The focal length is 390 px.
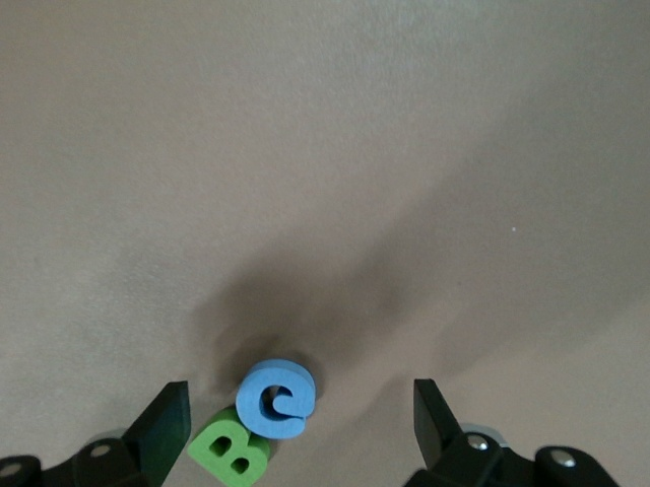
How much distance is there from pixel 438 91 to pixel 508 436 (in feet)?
0.49

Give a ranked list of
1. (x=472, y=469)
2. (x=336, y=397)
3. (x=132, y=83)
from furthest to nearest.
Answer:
1. (x=336, y=397)
2. (x=132, y=83)
3. (x=472, y=469)

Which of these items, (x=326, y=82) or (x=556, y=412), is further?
(x=556, y=412)

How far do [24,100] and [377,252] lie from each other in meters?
0.14

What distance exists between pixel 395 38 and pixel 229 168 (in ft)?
0.26

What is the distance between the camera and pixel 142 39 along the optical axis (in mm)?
142

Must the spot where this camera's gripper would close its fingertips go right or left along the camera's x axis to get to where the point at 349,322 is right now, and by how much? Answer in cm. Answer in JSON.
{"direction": "right", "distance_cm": 2.0}

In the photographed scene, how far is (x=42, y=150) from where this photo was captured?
0.485 feet

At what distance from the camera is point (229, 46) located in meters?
0.14

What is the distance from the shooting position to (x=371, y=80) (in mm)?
146

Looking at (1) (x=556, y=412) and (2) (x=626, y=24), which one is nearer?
(2) (x=626, y=24)

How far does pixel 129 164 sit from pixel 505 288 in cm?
15.7

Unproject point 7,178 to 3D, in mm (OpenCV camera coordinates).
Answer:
(-122, -26, 149)

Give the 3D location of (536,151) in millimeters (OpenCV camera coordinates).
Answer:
(82, -37, 152)

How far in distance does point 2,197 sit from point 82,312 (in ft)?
0.18

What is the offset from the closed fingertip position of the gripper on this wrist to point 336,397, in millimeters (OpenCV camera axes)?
(15, 5, 4)

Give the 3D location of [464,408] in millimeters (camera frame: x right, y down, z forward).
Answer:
(60, 71, 170)

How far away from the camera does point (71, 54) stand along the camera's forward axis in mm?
143

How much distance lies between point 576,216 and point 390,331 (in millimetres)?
88

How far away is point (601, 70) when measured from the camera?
0.15m

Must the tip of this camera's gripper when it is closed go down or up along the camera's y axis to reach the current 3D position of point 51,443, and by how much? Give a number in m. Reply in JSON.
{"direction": "down", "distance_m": 0.026}

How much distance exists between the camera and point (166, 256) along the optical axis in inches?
6.13

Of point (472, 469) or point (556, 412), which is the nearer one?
point (472, 469)

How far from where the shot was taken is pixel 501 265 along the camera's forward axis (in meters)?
0.16

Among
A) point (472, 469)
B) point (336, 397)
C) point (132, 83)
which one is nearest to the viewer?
point (472, 469)

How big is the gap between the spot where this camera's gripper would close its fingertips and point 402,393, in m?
0.04

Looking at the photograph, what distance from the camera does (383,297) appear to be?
0.527 ft
